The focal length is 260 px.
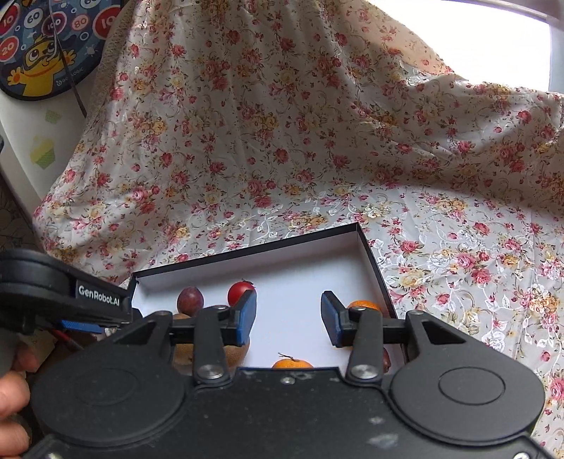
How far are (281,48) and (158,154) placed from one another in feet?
0.900

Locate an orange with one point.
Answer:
[292, 363]

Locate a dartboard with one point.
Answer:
[42,42]

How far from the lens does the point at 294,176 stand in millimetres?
464

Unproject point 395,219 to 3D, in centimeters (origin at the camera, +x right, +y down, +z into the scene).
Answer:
(15.5, -1.7, 36.4)

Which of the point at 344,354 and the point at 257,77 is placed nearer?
the point at 344,354

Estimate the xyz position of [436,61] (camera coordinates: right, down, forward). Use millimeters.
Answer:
(269, -310, 353)

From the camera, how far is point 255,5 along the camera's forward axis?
12.90 inches

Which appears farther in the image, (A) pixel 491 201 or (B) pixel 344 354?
(A) pixel 491 201

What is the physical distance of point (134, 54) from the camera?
0.316 metres

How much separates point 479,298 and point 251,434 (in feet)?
0.993

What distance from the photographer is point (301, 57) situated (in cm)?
37.4

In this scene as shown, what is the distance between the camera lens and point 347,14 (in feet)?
1.080

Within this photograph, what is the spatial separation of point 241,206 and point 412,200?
11.51 inches

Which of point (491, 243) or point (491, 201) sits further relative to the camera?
point (491, 201)

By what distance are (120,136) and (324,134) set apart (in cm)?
35.7

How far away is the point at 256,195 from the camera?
466 millimetres

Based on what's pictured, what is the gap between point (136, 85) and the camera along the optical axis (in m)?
0.351

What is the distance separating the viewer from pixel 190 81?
1.278 ft
